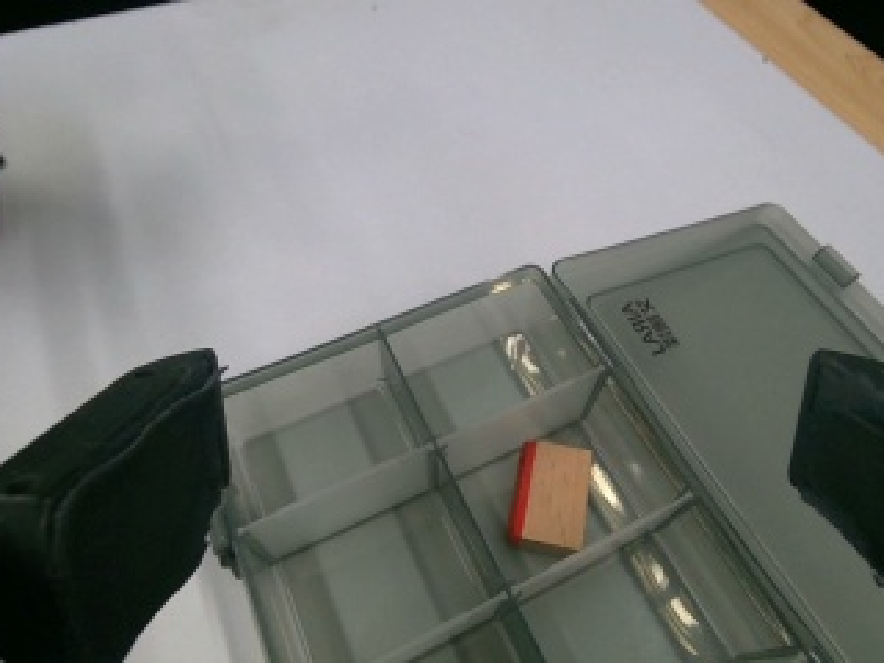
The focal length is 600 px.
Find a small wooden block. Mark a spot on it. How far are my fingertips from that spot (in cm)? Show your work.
Where the fingertips would meet: at (504, 377), depth ≈ 11.2 cm
Small wooden block: at (551, 495), depth ≈ 20.5 cm
Ahead = object depth − fingertip depth = 20.5 − 11.2 = 9.3 cm
Right of the fingertips ≈ 2.3 cm
Down from the fingertips ≈ 4.8 cm
Distance = √(ahead² + right² + down²) = √(9.3² + 2.3² + 4.8²) = 10.7 cm
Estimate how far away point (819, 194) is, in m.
0.31
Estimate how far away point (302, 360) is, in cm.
20.2
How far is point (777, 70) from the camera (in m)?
0.36
